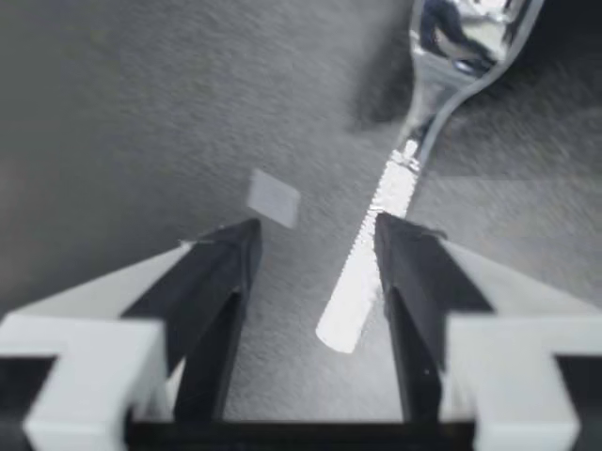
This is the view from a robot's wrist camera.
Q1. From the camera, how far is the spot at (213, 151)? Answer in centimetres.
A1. 19.6 centimetres.

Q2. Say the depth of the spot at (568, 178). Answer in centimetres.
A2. 14.6 centimetres.

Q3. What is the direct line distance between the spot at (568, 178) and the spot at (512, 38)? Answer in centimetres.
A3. 3.8 centimetres.

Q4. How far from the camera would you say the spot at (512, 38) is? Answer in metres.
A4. 0.131 metres.

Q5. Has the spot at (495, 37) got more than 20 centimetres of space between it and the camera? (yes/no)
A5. No.

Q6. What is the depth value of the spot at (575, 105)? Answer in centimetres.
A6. 13.5 centimetres.

